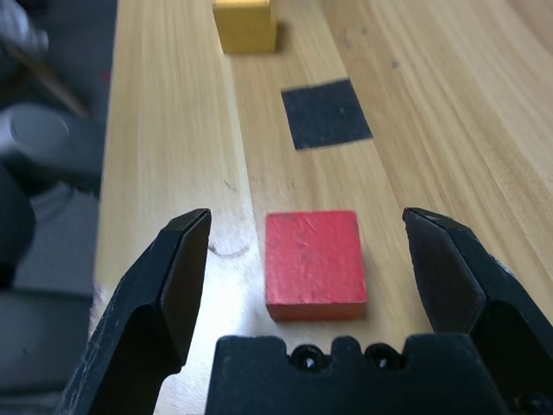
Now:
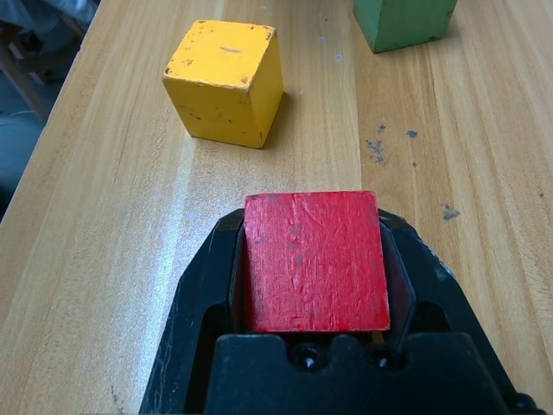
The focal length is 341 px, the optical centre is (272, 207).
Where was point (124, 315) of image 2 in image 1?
[220, 149]
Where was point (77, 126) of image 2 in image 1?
[138, 63]
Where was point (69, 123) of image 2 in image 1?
[131, 63]
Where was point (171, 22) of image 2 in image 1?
out of view
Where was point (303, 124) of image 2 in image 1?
[296, 36]
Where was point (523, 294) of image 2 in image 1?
[441, 91]
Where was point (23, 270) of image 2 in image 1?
[140, 144]
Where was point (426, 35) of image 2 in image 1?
out of view
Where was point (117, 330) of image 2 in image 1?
[219, 157]
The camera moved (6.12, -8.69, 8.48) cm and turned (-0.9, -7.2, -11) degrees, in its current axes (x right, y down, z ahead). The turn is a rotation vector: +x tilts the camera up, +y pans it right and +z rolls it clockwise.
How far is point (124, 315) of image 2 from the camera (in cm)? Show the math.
Same point in image 1: (220, 149)
Lens distortion: small
Corrected for the turn = (220, 149) rotated by (0.9, 7.2, 11) degrees = (275, 139)
Parallax in y = 139 − 315 = -176 px
Pixels from centre = 139 − 207 = -68 px
Depth = (focal length × move down − pixels from centre × move ahead) / parallax = (341 × (-8.69) − (-68) × 8.48) / (-176) = (-2963.29 − (-576.64)) / (-176) = -2386.65 / (-176) = 13.6 cm
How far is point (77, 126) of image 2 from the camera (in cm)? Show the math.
Same point in image 1: (138, 63)
Lens distortion: small
Corrected for the turn = (138, 63) rotated by (0.9, 7.2, 11) degrees = (213, 44)
Parallax in x = 213 − 77 = 136 px
Pixels from centre = 213 − 272 = -59 px
Depth = (focal length × move right − pixels from centre × move ahead) / parallax = (341 × 6.12 − (-59) × 8.48) / 136 = (2086.92 − (-500.32)) / 136 = 2587.24 / 136 = 19.0 cm
